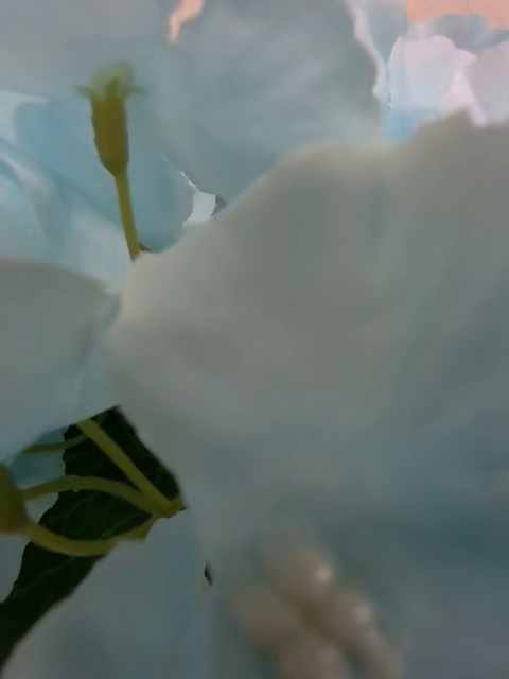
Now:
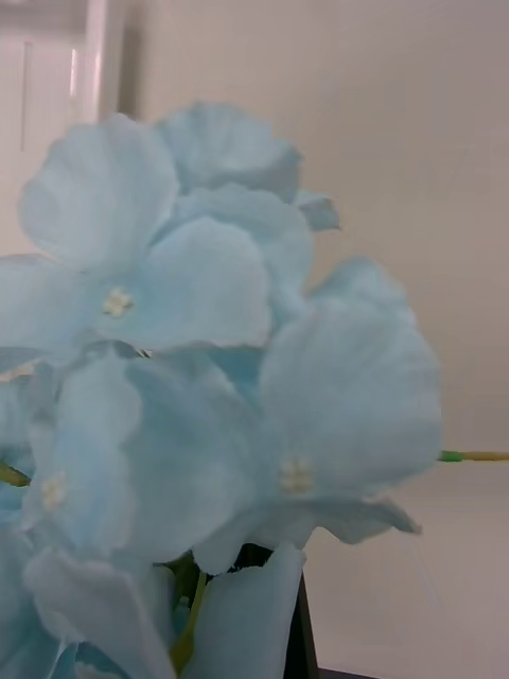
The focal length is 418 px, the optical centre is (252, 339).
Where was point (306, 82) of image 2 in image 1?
out of view
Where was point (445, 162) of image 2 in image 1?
out of view
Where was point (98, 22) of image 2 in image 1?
out of view
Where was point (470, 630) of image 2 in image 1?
out of view
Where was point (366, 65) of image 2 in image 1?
out of view
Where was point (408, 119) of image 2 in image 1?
out of view
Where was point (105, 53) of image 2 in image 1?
out of view
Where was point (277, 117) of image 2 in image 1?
out of view
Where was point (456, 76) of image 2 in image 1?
out of view
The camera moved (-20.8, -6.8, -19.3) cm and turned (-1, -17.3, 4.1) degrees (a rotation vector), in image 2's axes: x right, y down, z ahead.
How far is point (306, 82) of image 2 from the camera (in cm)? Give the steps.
In image 1: out of view, so can't triangulate
Depth by eye ≈ 28.9 cm
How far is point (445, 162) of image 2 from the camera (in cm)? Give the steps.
In image 1: out of view, so can't triangulate
Depth by eye ≈ 28.8 cm
